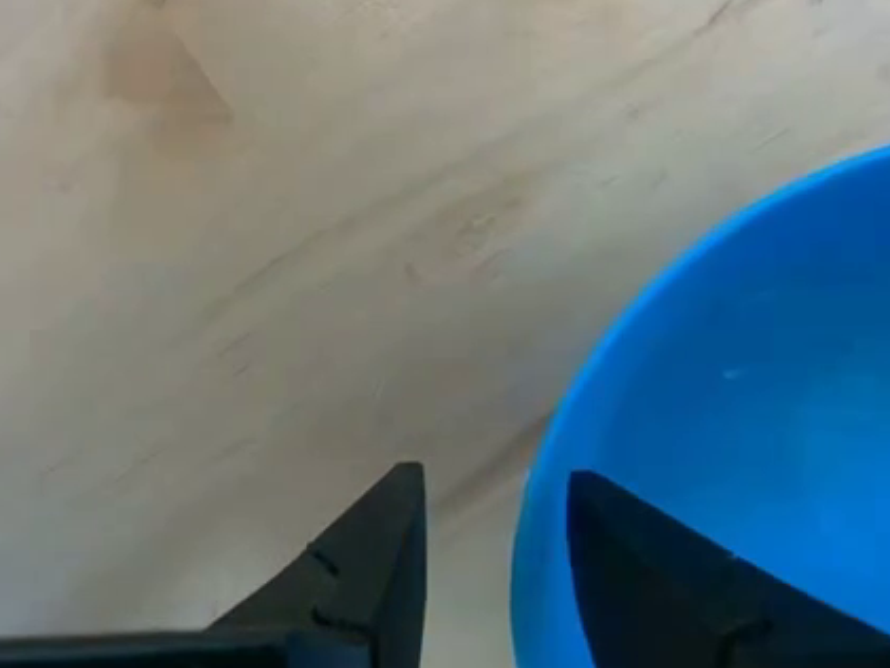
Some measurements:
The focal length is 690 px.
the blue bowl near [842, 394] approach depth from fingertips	0.9 in
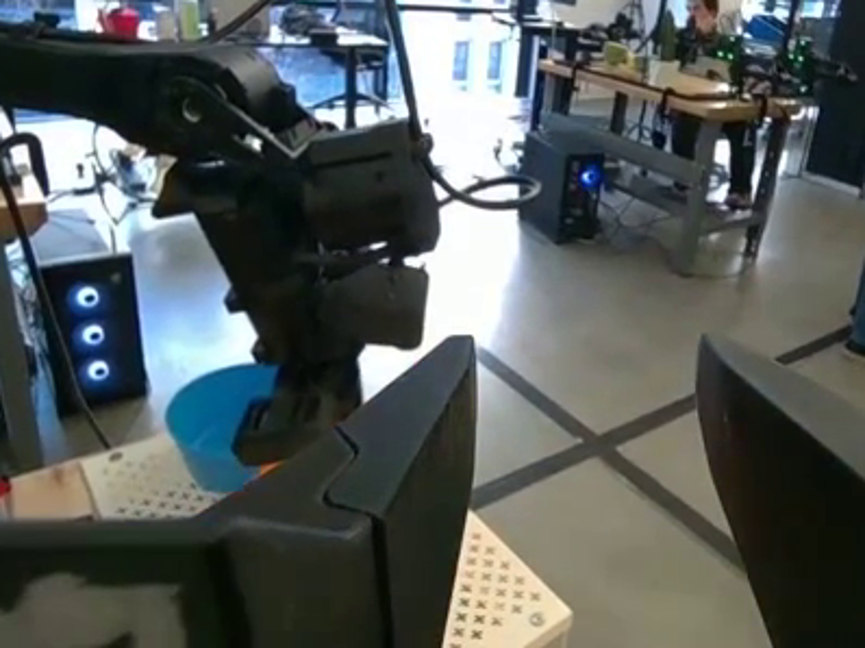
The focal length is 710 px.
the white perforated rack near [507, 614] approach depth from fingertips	9.6 in
